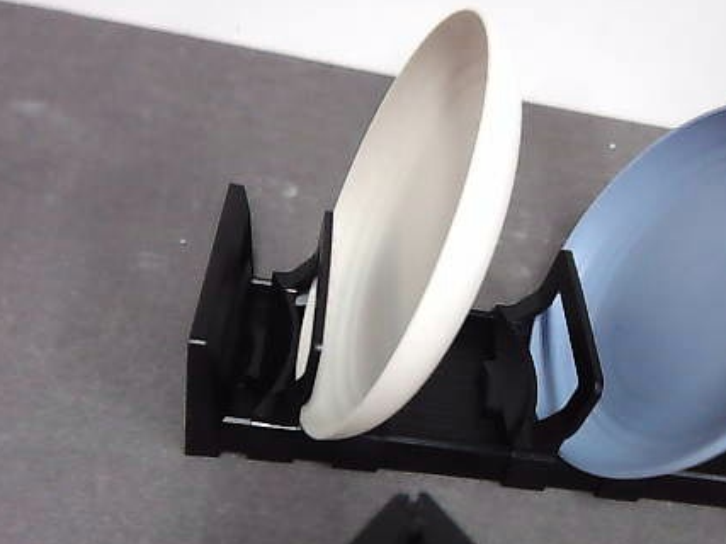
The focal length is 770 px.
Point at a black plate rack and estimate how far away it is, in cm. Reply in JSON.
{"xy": [415, 422], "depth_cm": 41.8}
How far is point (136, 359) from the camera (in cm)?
41.6
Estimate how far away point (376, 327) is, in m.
0.358
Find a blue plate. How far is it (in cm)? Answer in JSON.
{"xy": [723, 288], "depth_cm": 38.4}
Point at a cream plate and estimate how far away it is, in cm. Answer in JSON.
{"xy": [422, 226], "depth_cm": 36.3}
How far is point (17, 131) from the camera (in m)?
0.537
